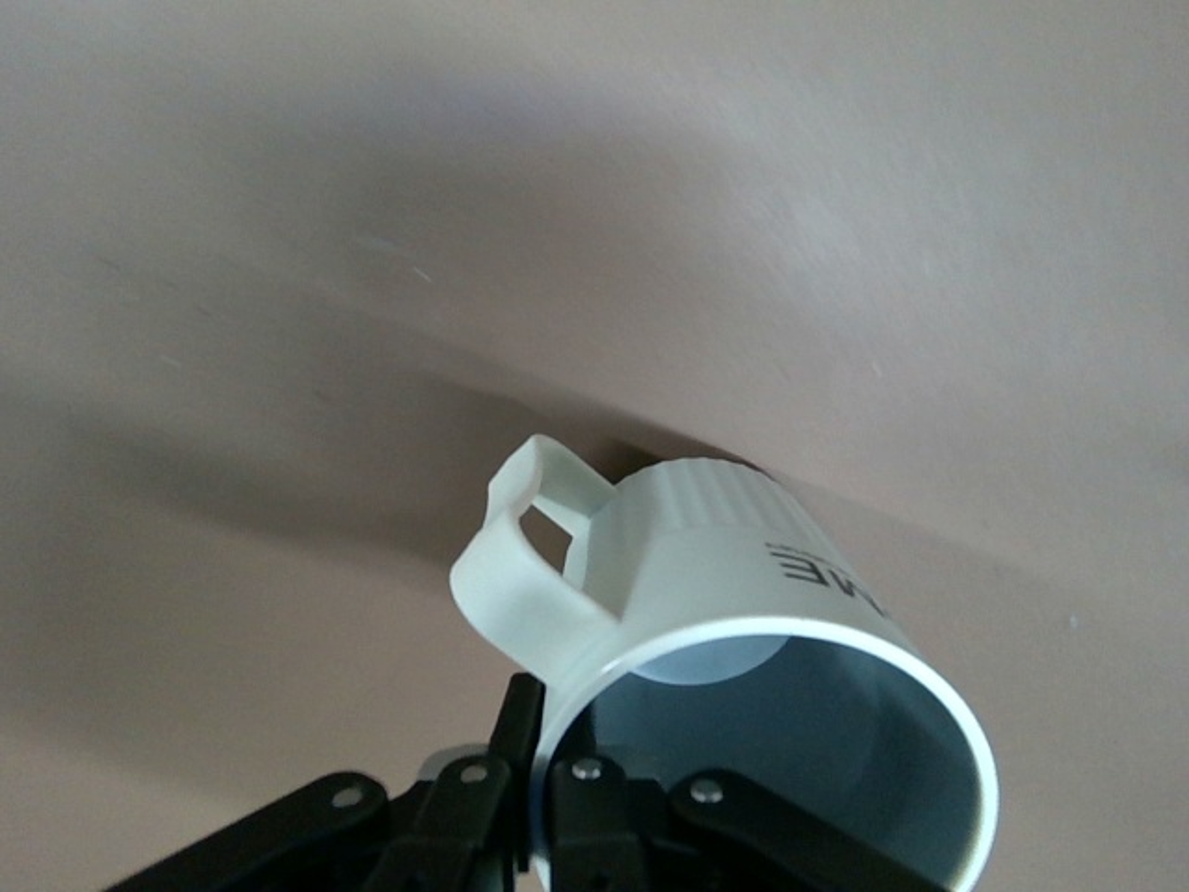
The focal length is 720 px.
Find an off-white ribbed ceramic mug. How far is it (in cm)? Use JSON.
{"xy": [749, 688], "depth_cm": 21.5}
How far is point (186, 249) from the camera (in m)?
0.194
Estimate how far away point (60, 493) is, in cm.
22.2
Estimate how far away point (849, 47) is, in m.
0.169
